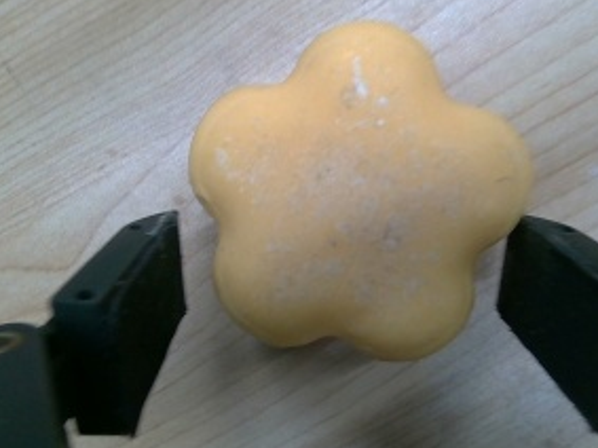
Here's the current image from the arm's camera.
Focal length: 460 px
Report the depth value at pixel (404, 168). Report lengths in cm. 7.7 cm.
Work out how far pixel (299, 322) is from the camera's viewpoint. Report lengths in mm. 84 mm.
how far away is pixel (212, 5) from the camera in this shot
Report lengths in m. 0.111 m.
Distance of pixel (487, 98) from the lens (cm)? 10.8 cm.
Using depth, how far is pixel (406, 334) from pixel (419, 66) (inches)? 1.8 in.
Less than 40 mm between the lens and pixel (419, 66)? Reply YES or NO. NO.
